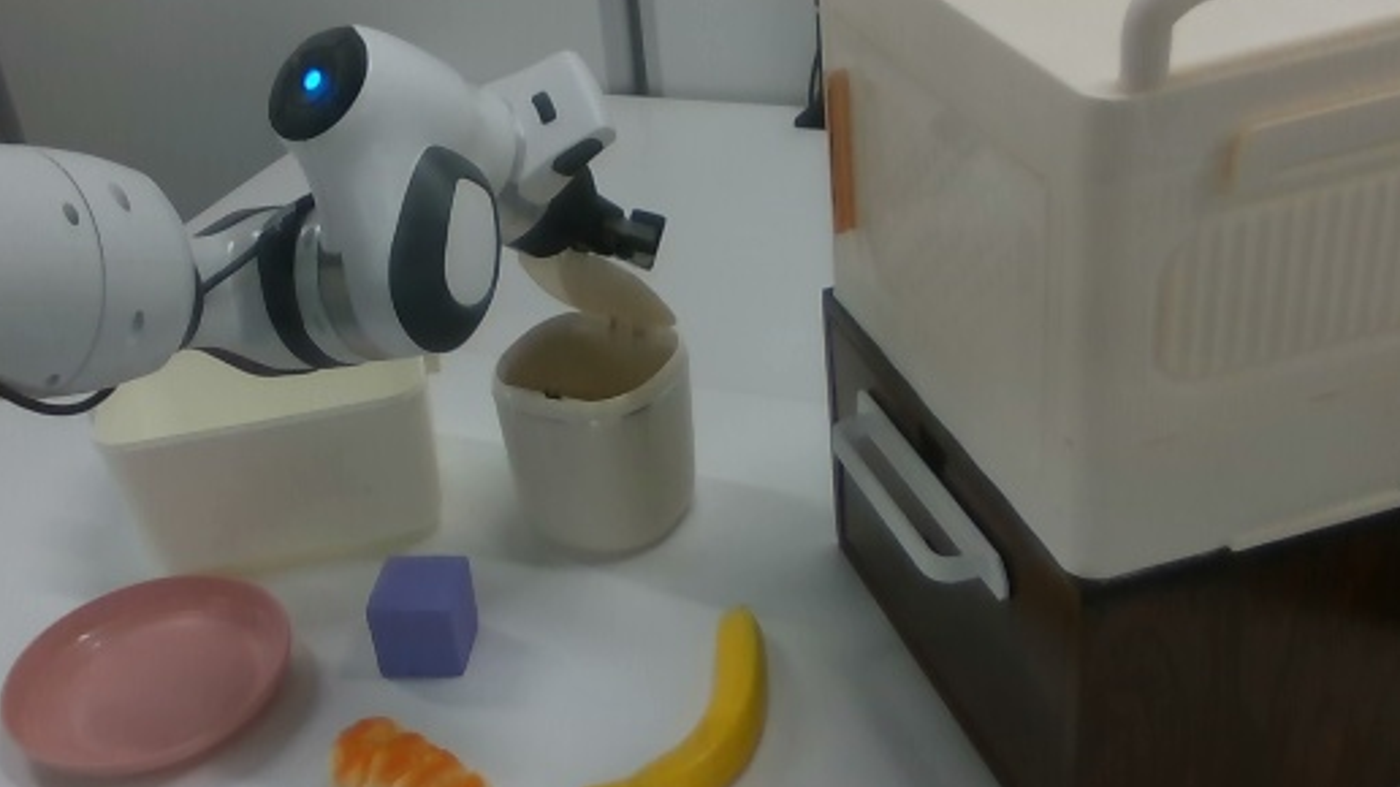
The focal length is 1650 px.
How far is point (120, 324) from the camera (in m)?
0.697
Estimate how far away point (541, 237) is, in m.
1.039
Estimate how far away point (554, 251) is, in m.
1.059
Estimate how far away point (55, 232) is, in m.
0.669
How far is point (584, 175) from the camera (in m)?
1.047
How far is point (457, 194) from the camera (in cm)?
89.7
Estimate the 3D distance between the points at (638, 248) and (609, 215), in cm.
2.9
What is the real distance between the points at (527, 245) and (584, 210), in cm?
4.3
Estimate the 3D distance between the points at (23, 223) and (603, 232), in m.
0.477
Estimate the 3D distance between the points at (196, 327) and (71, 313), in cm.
22.4
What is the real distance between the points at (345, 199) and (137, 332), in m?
0.204
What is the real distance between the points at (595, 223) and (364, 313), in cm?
22.1
